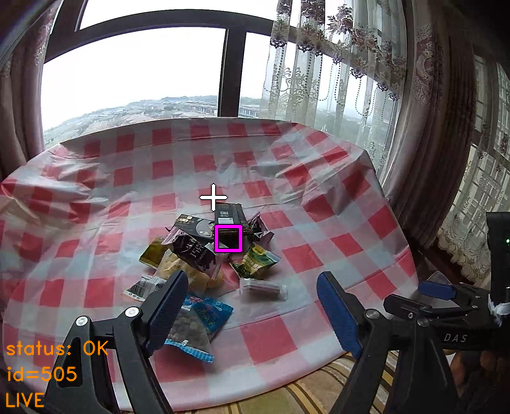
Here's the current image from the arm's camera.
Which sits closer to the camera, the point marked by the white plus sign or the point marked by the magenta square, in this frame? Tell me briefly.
the point marked by the magenta square
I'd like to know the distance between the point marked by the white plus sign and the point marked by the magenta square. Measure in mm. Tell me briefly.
approx 152 mm
